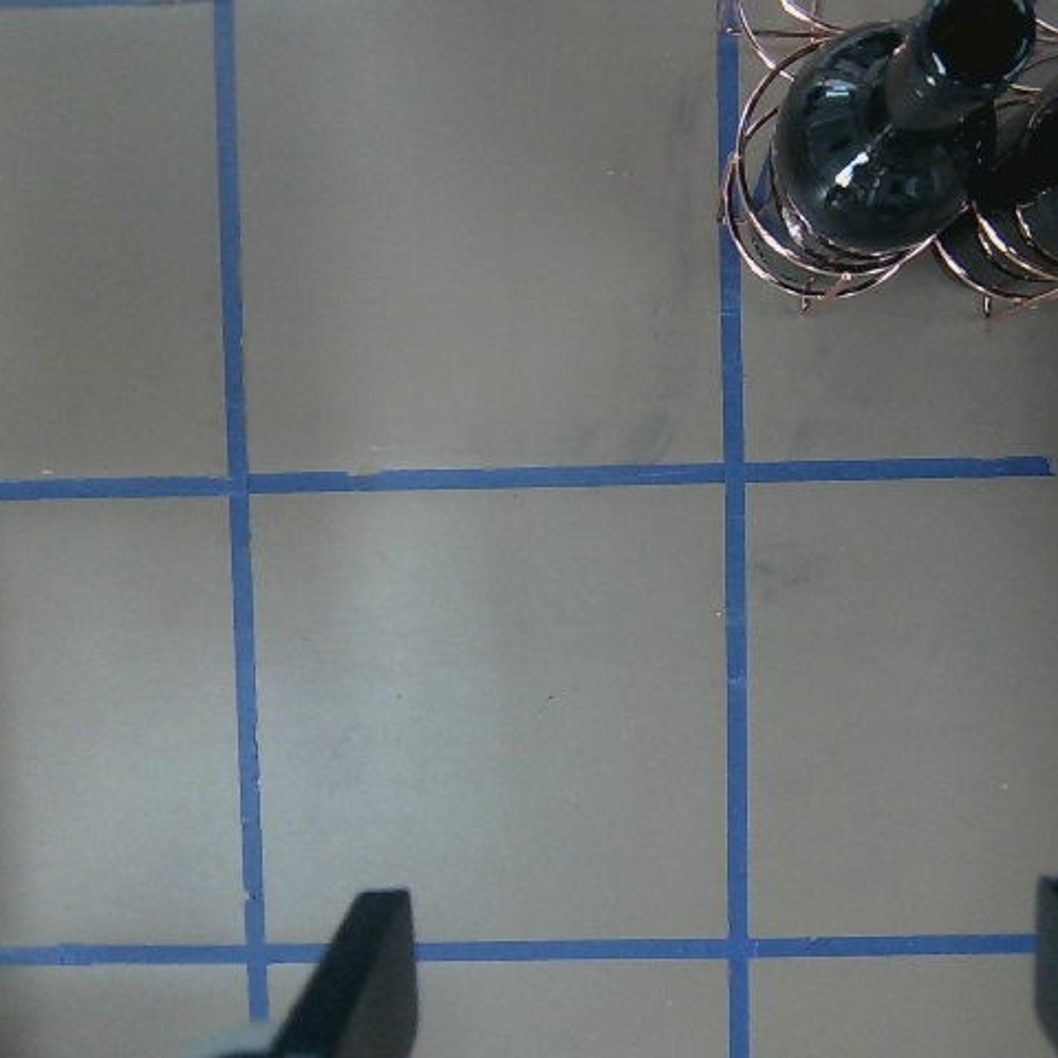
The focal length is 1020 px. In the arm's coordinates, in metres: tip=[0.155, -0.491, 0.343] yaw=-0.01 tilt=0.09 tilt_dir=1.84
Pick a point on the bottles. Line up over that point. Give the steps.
Bottles: pixel (882, 153)
Where the gripper would land: (687, 642)
Offset right in the image ≈ 0.059 m
Offset up in the image ≈ 0.171 m
Image right, in the arm's axes = (cos(yaw), sin(yaw)) = (cos(-0.01), sin(-0.01)) = (1.000, -0.010)
Image up, in the arm's axes = (-sin(yaw), cos(yaw)) = (0.010, 1.000)
Move = offset right · image right + offset up · image up = 0.059 · (1.000, -0.010) + 0.171 · (0.010, 1.000) = (0.061, 0.170) m
Target = tip + move = (0.155, -0.491) + (0.061, 0.170) = (0.216, -0.321) m
Distance to move = √(0.061² + 0.170²) = 0.181 m
Lined up before the move (within 0.02 m)? 0.181 ≥ 0.02, so no
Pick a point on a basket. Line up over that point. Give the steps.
Basket: pixel (759, 219)
Where the gripper would land: (687, 642)
Offset right in the image ≈ 0.030 m
Offset up in the image ≈ 0.181 m
Image right, in the arm's axes = (cos(yaw), sin(yaw)) = (cos(-0.01), sin(-0.01)) = (1.000, -0.010)
Image up, in the arm's axes = (-sin(yaw), cos(yaw)) = (0.010, 1.000)
Move = offset right · image right + offset up · image up = 0.030 · (1.000, -0.010) + 0.181 · (0.010, 1.000) = (0.032, 0.181) m
Target = tip + move = (0.155, -0.491) + (0.032, 0.181) = (0.187, -0.310) m
Distance to move = √(0.032² + 0.181²) = 0.184 m
Lined up before the move (within 0.02 m)? 0.184 ≥ 0.02, so no
